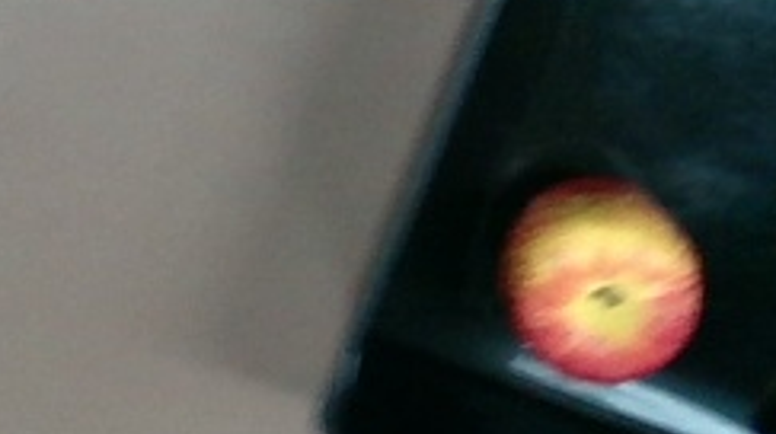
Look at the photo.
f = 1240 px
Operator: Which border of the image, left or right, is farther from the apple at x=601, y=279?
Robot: left
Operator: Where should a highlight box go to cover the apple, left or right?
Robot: right
